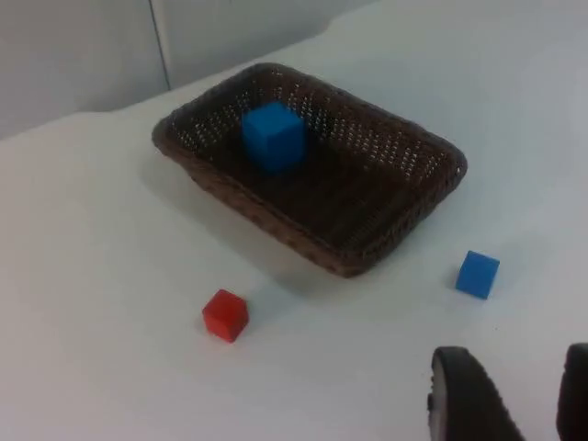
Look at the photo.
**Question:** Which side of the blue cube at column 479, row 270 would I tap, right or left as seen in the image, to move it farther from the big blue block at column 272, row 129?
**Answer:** left

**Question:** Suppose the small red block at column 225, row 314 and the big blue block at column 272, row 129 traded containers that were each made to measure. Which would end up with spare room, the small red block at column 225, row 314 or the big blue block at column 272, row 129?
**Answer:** the small red block

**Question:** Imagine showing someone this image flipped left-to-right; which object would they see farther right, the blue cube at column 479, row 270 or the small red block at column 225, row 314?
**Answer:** the small red block

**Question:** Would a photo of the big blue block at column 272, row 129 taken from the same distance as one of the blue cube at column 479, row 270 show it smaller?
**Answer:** no

